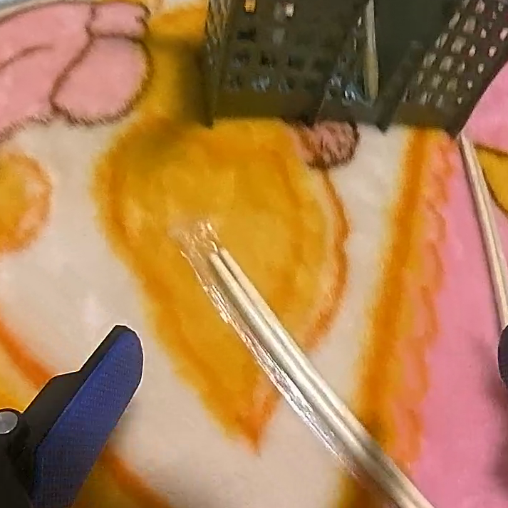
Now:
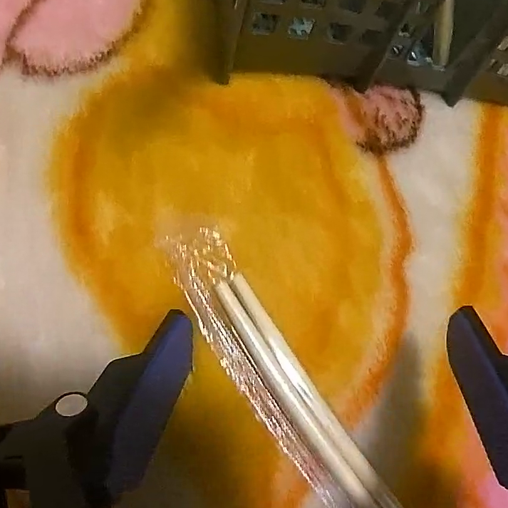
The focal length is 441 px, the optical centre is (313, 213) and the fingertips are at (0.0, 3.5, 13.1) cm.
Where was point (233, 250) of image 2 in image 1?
[221, 236]
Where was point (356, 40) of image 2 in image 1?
[301, 88]
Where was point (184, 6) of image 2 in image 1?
[178, 71]
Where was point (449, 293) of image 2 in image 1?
[379, 262]
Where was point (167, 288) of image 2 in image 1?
[179, 261]
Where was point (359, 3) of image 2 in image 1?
[300, 62]
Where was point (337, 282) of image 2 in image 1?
[294, 256]
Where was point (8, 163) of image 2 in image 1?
[63, 183]
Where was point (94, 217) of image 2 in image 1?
[126, 217]
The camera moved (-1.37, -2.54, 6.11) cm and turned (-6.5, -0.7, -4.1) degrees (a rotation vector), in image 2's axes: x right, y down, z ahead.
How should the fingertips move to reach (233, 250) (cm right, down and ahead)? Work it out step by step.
Match in image 1: (221, 236)
Lens distortion: small
Without the rotation = (221, 236) rotated by (6.5, 0.7, 4.1) degrees = (227, 180)
Parallax in y = 180 - 250 = -70 px
Pixels from centre = 180 - 213 = -33 px
Depth = (focal length * move down - pixels from centre * move ahead) / parallax = (441 * (-2.54) - (-33) * 6.11) / (-70) = (-1120.14 - (-201.63)) / (-70) = -918.51 / (-70) = 13.1 cm
Right of the camera = (x - centre x) * depth / focal length = (233 - 313) * 13.1 / 441 = -2.4 cm
Down from the camera = (y - centre y) * depth / focal length = (250 - 213) * 13.1 / 441 = 1.1 cm
From the fingertips = (right, down, depth) - fingertips = (-2.4, 1.1, 13.1) - (0.0, 3.5, 13.1) = (-2.4, -2.4, 0.0) cm
Between the fingers? no
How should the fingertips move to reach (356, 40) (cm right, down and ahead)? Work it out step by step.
Match in image 1: (301, 88)
Lens distortion: large, but it has little effect on this depth
Without the rotation = (301, 88) rotated by (6.5, 0.7, 4.1) degrees = (317, 32)
Parallax in x = 317 - 356 = -39 px
Pixels from centre = 317 - 313 = 4 px
Depth = (focal length * move right - pixels from centre * move ahead) / parallax = (441 * (-1.37) - 4 * 6.11) / (-39) = (-604.17 - 24.44) / (-39) = -628.61 / (-39) = 16.1 cm
Right of the camera: about 1.7 cm
Down from the camera: about -6.7 cm
From the fingertips = (right, down, depth) - fingertips = (1.7, -6.7, 16.1) - (0.0, 3.5, 13.1) = (1.7, -10.2, 3.0) cm
Between the fingers? no
